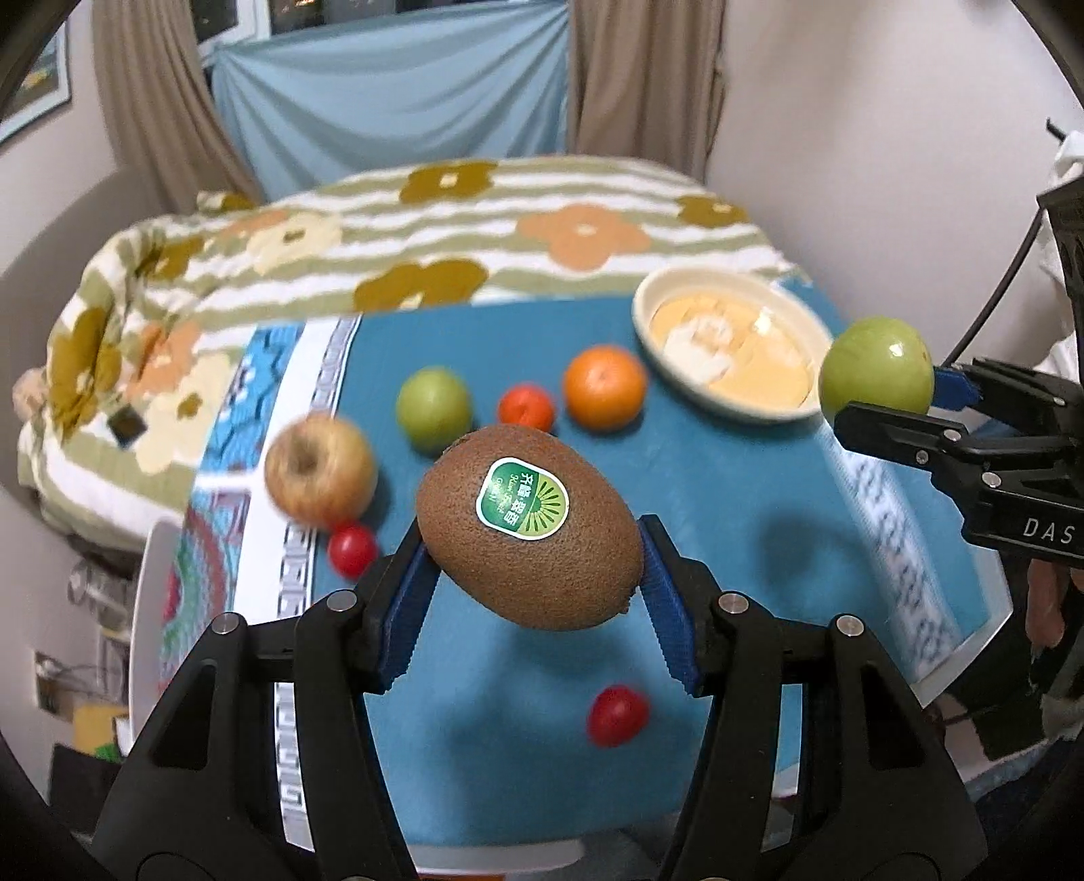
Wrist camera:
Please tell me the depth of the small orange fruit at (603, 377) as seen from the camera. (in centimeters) About 27.3cm
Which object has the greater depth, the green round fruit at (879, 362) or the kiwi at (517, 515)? The green round fruit
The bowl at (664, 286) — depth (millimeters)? About 377mm
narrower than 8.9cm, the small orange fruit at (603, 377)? Yes
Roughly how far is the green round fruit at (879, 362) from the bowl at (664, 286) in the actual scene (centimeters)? About 28.5cm
